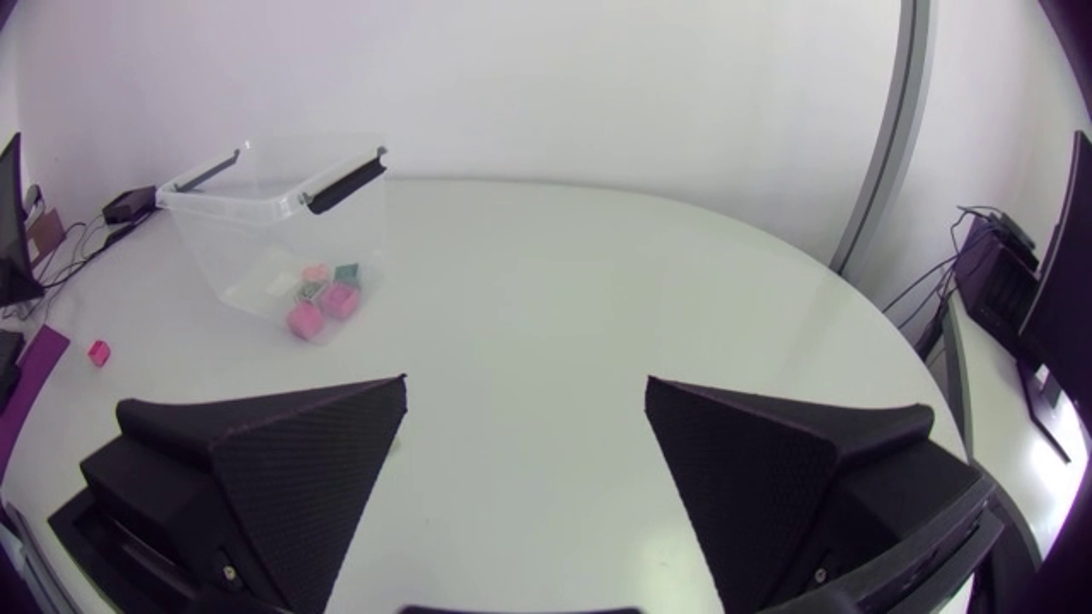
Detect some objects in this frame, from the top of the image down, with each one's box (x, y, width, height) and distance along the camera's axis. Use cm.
- clear plastic storage box: [157, 135, 229, 206]; 26.9 cm
- teal cube: [334, 263, 26, 25]; 36.9 cm
- pink cube: [319, 283, 41, 38]; 37.2 cm
- pink cube: [287, 302, 37, 37]; 35.0 cm

